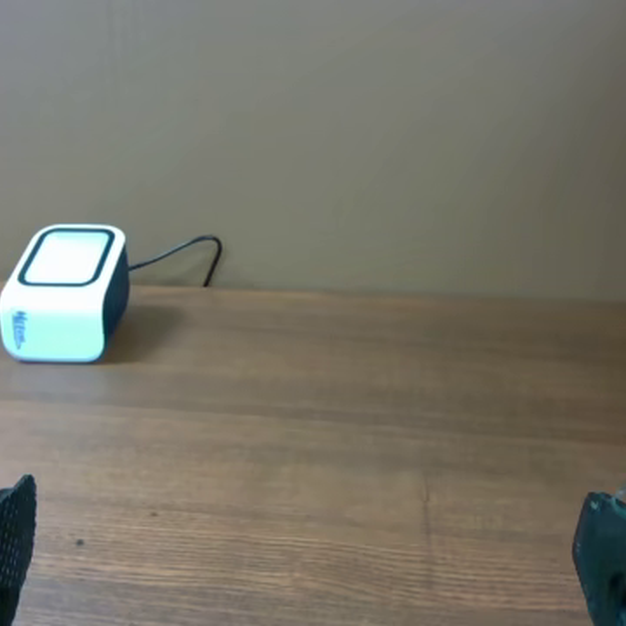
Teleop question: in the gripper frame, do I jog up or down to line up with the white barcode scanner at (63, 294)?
down
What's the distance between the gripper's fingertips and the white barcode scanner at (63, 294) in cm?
43.2
